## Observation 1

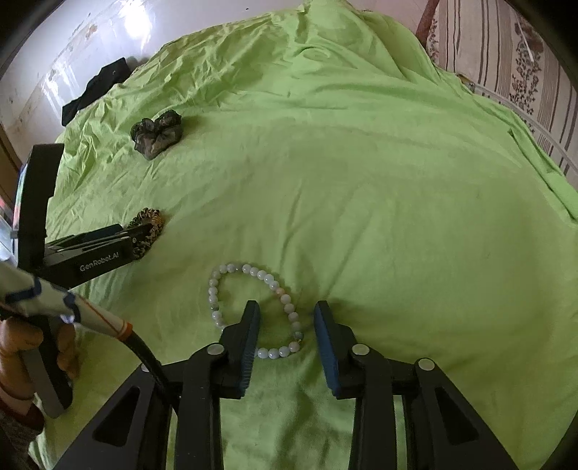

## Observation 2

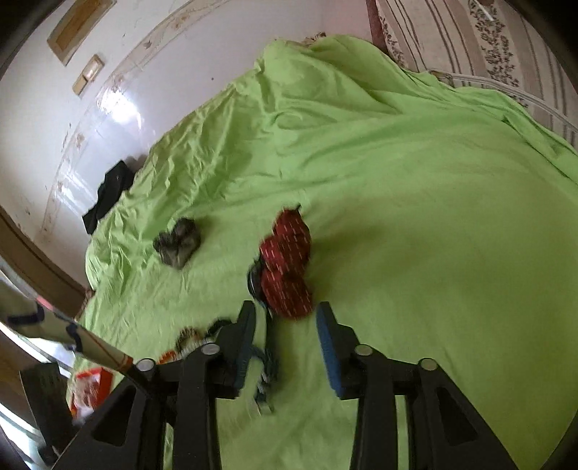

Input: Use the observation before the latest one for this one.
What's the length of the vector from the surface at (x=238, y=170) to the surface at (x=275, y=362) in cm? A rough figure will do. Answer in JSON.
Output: {"estimate_cm": 18}
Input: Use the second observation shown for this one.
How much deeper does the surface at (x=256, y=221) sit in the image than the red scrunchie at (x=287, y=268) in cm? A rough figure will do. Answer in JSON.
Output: {"estimate_cm": 16}
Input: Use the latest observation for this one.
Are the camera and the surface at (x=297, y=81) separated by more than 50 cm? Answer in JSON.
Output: {"estimate": false}
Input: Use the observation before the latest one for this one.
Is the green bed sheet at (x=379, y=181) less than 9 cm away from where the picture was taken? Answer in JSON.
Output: {"estimate": false}
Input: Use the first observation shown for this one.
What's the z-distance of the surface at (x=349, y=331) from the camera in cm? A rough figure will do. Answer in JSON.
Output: {"estimate_cm": 9}
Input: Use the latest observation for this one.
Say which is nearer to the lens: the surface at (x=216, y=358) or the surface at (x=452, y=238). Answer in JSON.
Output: {"estimate": "surface at (x=216, y=358)"}
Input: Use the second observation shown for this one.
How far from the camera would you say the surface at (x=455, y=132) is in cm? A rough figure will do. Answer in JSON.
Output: {"estimate_cm": 16}
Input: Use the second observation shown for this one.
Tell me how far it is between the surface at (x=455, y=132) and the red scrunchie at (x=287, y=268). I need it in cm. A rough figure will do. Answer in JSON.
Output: {"estimate_cm": 23}
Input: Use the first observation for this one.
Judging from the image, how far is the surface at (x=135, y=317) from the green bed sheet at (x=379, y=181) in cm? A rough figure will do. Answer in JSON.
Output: {"estimate_cm": 21}
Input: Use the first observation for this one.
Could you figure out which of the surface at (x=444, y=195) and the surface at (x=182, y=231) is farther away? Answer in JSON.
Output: {"estimate": "surface at (x=182, y=231)"}
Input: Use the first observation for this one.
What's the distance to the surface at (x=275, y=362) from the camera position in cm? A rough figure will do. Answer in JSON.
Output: {"estimate_cm": 10}
